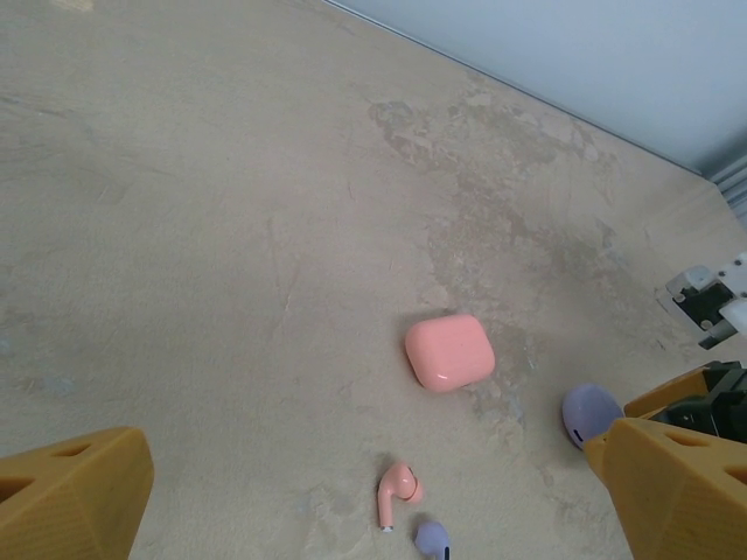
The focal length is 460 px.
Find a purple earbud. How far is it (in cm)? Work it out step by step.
Position in the image: (432, 539)
Edge pixels: (414, 540), (448, 540)
Size in the image = 448 − 414 = 34 px
Real size ≈ 1.7 cm
Distance = focal length × real size ÷ size in the image = 460 × 1.7 ÷ 34 = 23.0 cm
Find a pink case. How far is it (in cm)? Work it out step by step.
Position in the image: (449, 352)
Edge pixels: (438, 318), (461, 386)
Size in the image = √((461 − 438)² + (386 − 318)²) = 72 px
Real size ≈ 4.3 cm
Distance = focal length × real size ÷ size in the image = 460 × 4.3 ÷ 72 = 27.5 cm
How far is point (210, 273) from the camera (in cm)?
25.1
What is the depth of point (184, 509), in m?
0.191
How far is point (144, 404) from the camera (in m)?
0.204
